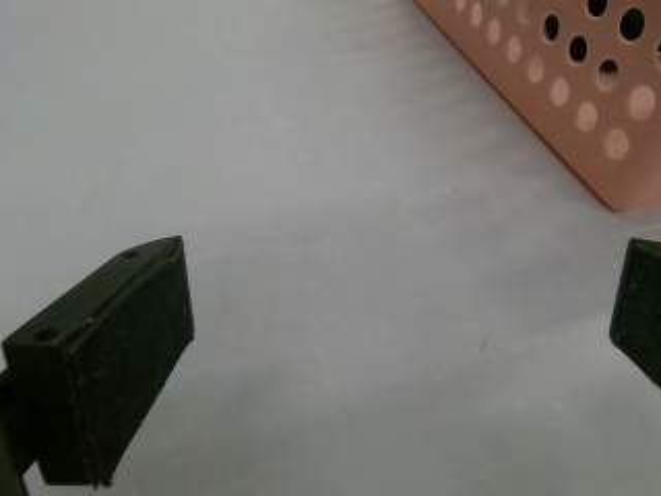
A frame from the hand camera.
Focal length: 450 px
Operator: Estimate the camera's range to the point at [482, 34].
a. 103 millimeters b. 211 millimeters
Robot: b
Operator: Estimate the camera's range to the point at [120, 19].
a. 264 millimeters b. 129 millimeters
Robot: a
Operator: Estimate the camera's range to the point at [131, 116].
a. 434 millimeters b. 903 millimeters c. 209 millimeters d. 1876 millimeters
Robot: c
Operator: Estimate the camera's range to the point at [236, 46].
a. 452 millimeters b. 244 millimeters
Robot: b
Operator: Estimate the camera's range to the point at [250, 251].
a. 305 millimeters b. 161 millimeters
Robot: b
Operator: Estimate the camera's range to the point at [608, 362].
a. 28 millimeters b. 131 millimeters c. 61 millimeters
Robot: b
